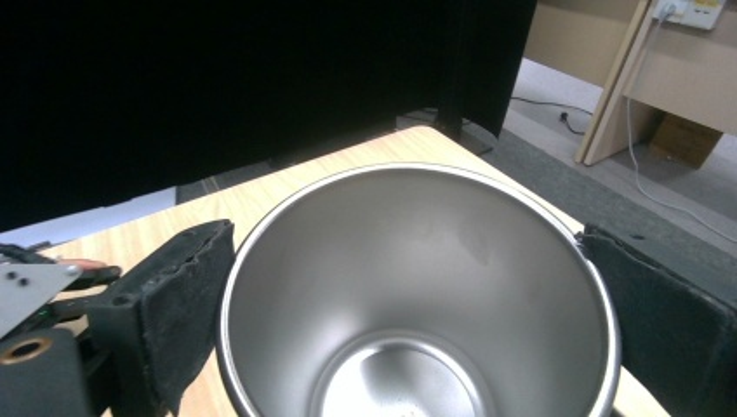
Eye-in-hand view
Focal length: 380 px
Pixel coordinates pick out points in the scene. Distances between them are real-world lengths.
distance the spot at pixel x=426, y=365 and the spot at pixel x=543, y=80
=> Approximately 2.62 m.
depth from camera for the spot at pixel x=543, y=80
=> I'd estimate 2.35 m.
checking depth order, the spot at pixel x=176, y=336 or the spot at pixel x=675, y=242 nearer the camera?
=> Going with the spot at pixel x=176, y=336.
